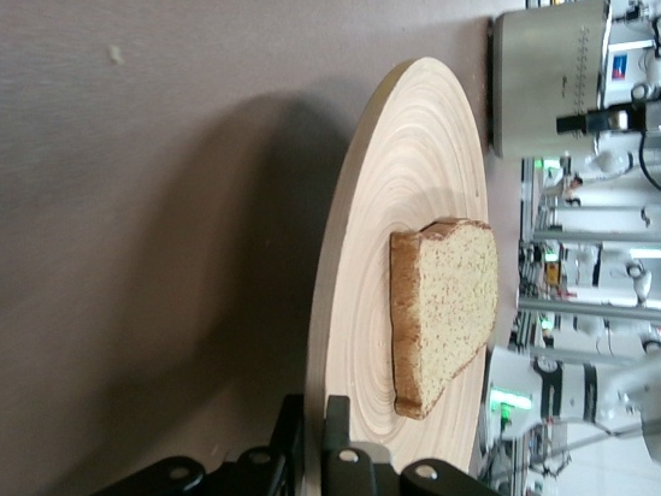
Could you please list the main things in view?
Bread slice, wooden plate, table, beige boxy appliance, black gripper, robot arms

Range to point (281, 133)? Report lengths in inches. Reply in plain English.
It's 9.3 in away.

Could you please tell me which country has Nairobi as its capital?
Kenya

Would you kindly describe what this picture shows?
A black gripper is at the edge of a round wooden plate holding a slice of bread, above a brownish table, with a beige boxy appliance and white robot arms in the background.

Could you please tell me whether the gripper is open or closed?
Closed on the plate's edge, with its fingers slightly apart

i need the depth for the plate near (401, 211)
Report lengths in inches. Reply in plain English.
Its depth is about 9.4 in.

